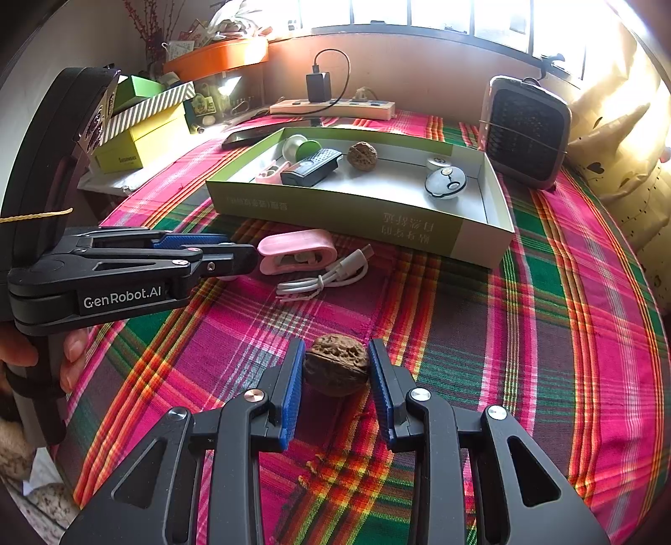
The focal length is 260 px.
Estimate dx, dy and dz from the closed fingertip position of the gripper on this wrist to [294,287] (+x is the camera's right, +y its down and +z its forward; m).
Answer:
(-0.024, -0.033, 0.020)

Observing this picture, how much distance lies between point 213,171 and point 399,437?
350mm

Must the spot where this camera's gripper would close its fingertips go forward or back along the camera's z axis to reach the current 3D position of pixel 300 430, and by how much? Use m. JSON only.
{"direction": "back", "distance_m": 0.023}

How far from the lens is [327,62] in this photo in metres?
0.472

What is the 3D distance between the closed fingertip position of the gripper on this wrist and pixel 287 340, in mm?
28

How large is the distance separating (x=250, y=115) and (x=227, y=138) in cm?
25.6

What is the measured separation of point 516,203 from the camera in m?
0.219

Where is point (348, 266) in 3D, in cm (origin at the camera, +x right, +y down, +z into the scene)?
(0.9, -0.8, 15.2)

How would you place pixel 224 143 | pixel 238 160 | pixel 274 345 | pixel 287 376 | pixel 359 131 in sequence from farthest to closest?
pixel 224 143 → pixel 359 131 → pixel 238 160 → pixel 274 345 → pixel 287 376

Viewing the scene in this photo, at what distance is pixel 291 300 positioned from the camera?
151 mm

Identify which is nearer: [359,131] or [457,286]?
[457,286]

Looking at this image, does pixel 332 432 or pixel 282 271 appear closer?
pixel 332 432

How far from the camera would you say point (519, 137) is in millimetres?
211

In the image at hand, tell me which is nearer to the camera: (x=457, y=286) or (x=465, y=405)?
(x=465, y=405)

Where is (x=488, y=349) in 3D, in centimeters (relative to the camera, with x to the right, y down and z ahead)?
(8.9, 3.9, 12.5)

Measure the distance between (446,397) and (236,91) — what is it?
2.352 feet

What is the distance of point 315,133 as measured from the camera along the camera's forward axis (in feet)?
0.893

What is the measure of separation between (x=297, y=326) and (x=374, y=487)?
3.74 inches

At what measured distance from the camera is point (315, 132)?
271 mm

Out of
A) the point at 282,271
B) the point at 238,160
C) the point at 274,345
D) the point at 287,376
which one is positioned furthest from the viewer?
the point at 238,160

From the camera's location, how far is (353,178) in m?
0.243

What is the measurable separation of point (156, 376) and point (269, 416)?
0.331 feet

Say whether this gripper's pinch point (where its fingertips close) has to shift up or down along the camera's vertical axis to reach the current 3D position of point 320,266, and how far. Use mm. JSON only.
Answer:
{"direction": "up", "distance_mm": 46}

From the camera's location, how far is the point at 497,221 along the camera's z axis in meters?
0.167

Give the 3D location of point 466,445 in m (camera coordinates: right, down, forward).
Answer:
(0.043, 0.053, 0.062)

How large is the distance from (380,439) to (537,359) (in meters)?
0.106

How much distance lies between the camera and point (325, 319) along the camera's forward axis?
0.477ft
